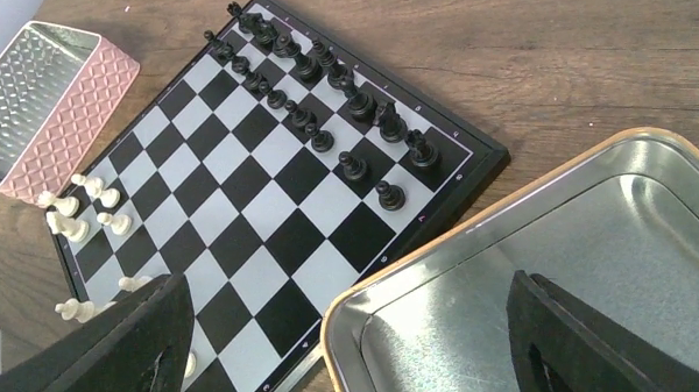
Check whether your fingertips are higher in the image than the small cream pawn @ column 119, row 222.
no
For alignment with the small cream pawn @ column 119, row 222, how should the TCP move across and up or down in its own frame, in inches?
6.8 inches left and 5.2 inches down
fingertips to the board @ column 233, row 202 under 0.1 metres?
no
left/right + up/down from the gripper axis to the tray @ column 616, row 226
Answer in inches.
5.4 inches right and 2.6 inches down
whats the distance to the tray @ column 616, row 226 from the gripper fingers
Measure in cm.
about 19.4 centimetres
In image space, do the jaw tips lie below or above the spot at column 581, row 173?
below
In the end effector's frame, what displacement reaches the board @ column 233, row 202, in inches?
3.1 inches left, 4.1 inches down and 7.8 inches forward
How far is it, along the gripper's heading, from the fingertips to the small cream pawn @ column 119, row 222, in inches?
about 8.3 inches
